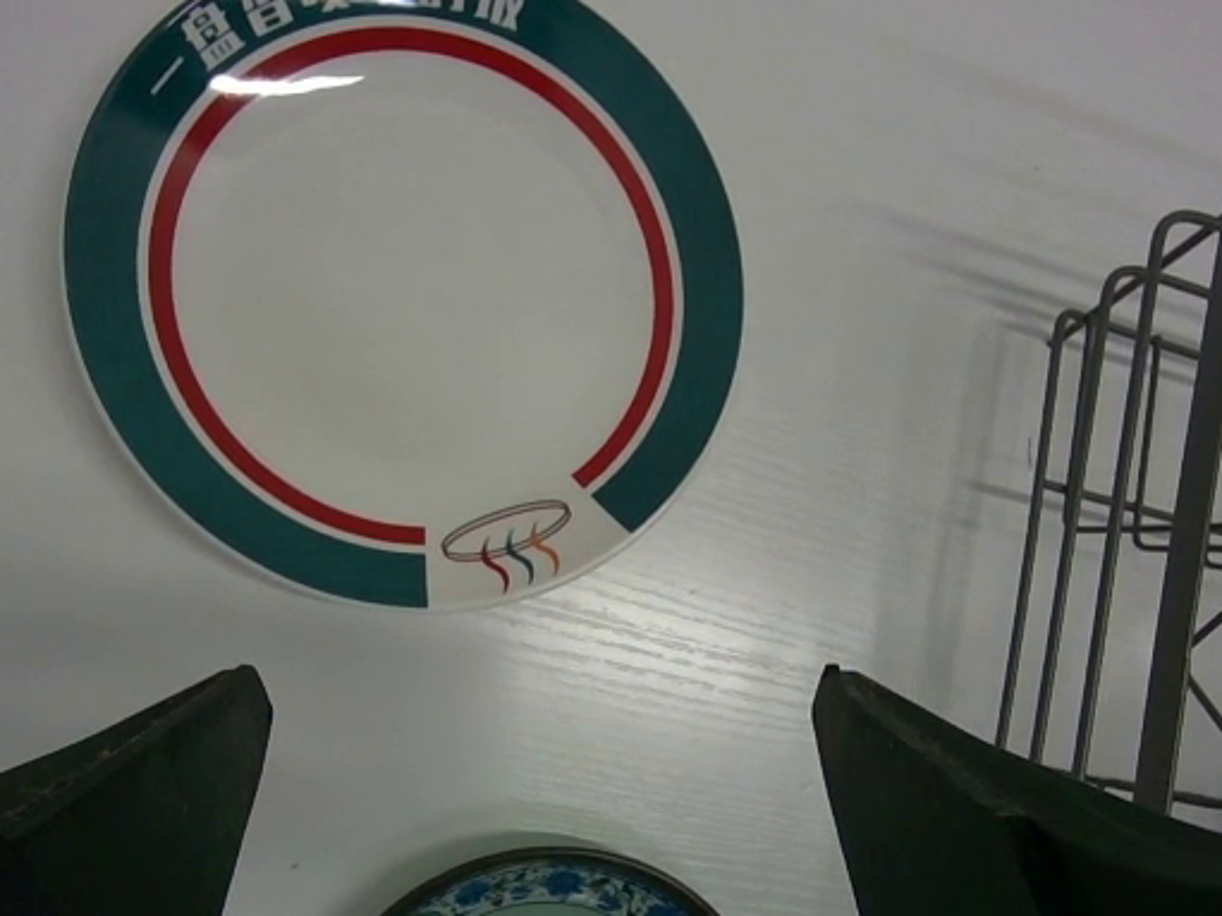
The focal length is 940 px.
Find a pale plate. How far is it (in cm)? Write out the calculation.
Location: (407, 295)
Edge pixels: (68, 302), (740, 302)
Span in the image = 740 - 68 = 672 px
True span ≈ 20.3 cm
Distance from the camera = focal length * true span / span in the image = 940 * 20.3 / 672 = 28.4 cm
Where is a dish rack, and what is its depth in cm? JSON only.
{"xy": [1220, 744], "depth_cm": 35.1}
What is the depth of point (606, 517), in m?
0.298
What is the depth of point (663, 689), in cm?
30.6
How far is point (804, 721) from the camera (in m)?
0.317
